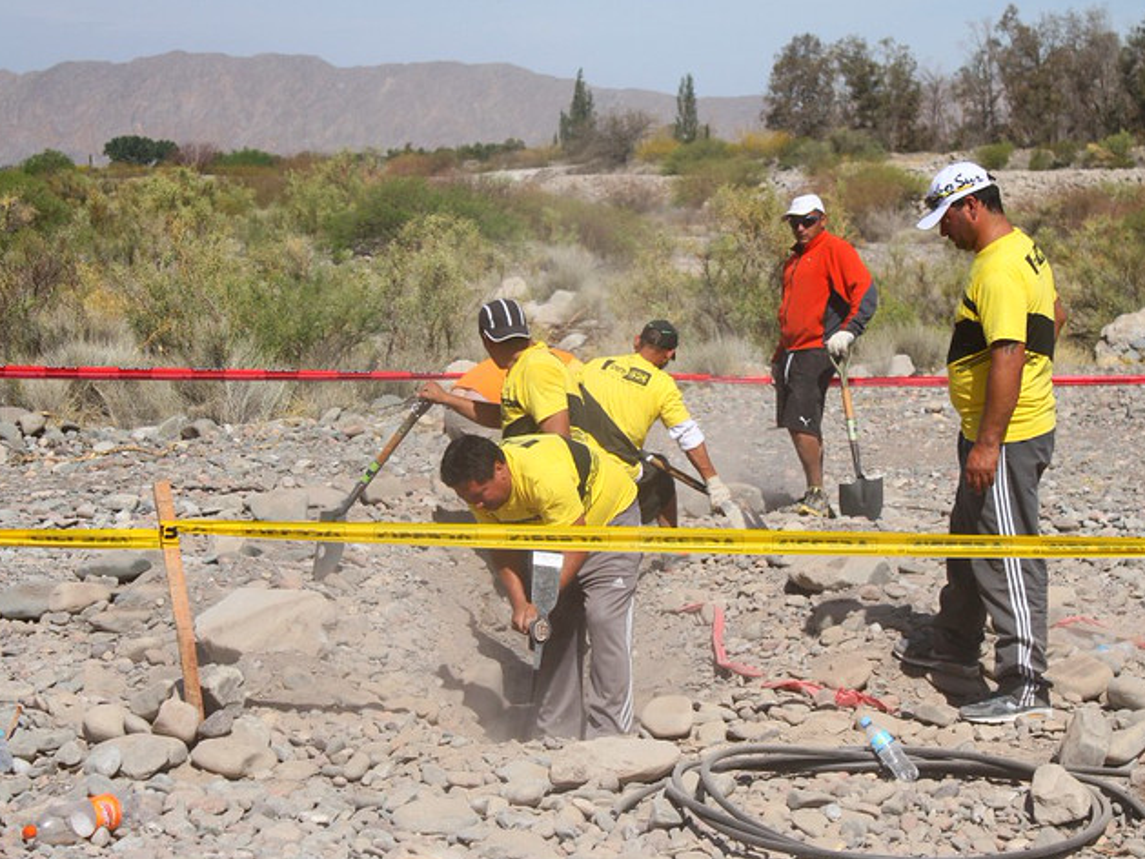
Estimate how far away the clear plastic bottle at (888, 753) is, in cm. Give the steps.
Edge pixels: (863, 715), (910, 782)
True span ≈ 25.4 cm
Apparent span = √((910 − 863)² + (782 − 715)²) = 82 px
Focal length ≈ 1440 px
Distance = focal length × true span / apparent span = 1440 × 25.4 / 82 = 446.0 cm
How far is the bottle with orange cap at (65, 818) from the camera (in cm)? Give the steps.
Edge pixels: (19, 836), (123, 807)
True span ≈ 28.4 cm
Apparent span = √((123 − 19)² + (836 − 807)²) = 108 px
Distance = focal length × true span / apparent span = 1440 × 28.4 / 108 = 378.7 cm
